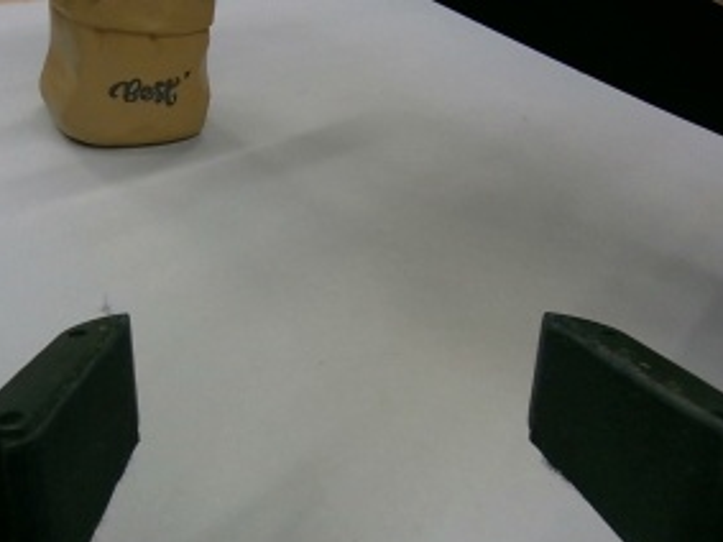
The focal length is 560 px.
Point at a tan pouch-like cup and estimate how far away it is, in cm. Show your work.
Location: (123, 83)
Opposite edges: (44, 72), (205, 72)
Span in pixels = 205 - 44 = 161 px
True span ≈ 7.6 cm
Depth = focal length × true span / span in pixels = 560 × 7.6 / 161 = 26.4 cm
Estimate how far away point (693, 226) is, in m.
0.339
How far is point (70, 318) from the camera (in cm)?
19.9
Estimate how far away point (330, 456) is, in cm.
17.9
